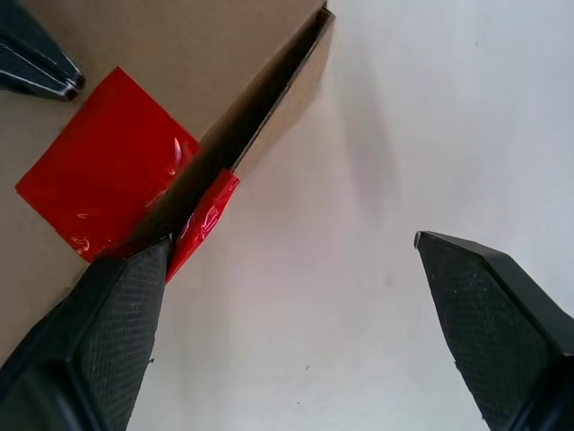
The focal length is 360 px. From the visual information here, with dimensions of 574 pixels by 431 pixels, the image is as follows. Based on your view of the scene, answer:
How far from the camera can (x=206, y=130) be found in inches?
3.67

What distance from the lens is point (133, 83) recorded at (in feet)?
0.311

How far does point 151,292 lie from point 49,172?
0.147 ft

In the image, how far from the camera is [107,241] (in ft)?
0.302

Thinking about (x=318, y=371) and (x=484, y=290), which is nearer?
(x=484, y=290)

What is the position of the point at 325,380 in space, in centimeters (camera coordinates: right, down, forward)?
(1.8, 6.8, 14.5)

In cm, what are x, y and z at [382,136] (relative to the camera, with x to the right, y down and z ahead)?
(4.1, -3.2, 14.6)

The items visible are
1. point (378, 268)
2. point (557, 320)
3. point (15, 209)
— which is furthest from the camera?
point (378, 268)

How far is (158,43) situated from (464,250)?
0.094 m

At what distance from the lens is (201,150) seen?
0.096 m

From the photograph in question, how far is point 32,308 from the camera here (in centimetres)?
9.1

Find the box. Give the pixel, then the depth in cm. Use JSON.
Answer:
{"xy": [180, 54], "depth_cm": 9.5}

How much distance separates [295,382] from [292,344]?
0.016 m

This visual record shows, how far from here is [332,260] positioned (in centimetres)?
14.6

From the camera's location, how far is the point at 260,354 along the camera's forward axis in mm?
150

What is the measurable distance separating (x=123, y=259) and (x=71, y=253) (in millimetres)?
30

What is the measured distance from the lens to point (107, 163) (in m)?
0.094

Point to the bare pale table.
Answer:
[404,118]

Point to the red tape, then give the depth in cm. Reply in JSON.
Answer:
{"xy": [108, 175], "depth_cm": 9.4}

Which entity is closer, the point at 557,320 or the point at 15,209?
the point at 557,320
